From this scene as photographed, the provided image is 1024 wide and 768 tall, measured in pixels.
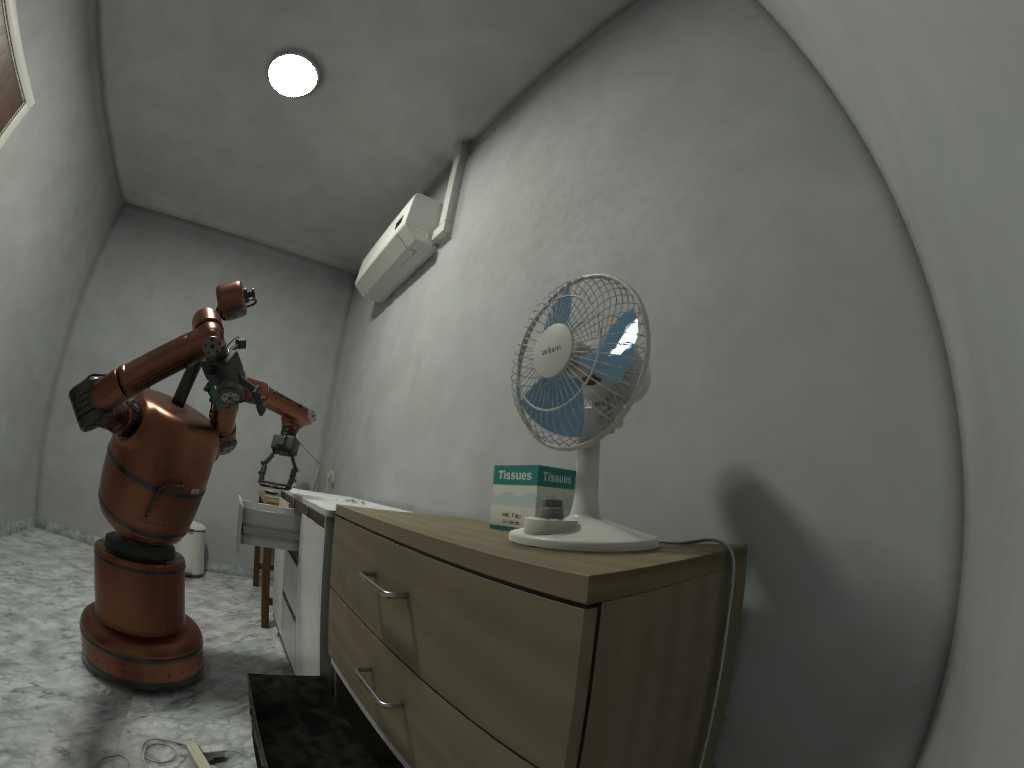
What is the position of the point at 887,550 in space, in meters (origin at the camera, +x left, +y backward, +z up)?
(-0.513, -0.366, -0.228)

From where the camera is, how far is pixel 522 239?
1313 mm

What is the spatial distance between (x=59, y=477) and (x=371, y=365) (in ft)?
8.783

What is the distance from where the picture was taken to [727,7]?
2.413ft

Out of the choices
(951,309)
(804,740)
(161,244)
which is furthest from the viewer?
(161,244)

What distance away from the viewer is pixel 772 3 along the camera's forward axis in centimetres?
48.5

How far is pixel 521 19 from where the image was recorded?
1.265m

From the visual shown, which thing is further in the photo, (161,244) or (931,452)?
(161,244)

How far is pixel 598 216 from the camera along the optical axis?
1.028 meters

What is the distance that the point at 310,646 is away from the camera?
0.906m

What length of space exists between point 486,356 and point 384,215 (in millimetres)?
1941

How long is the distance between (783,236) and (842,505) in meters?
0.467

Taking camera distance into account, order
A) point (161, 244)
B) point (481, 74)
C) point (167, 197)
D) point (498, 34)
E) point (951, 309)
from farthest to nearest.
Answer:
point (161, 244), point (167, 197), point (481, 74), point (498, 34), point (951, 309)

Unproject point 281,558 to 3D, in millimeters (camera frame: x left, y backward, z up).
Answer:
(1014, -1512, -767)

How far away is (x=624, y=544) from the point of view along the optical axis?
45.0 cm

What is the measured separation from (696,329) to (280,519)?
4.429ft

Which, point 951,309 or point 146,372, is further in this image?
point 146,372

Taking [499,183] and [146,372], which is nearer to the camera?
[146,372]

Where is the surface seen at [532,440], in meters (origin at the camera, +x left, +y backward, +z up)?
(-0.052, -1.039, -0.143)

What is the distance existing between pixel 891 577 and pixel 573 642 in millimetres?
472

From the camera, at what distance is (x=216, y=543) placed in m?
2.375

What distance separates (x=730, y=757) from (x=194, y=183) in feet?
12.519

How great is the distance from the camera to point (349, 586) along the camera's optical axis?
2.430 ft
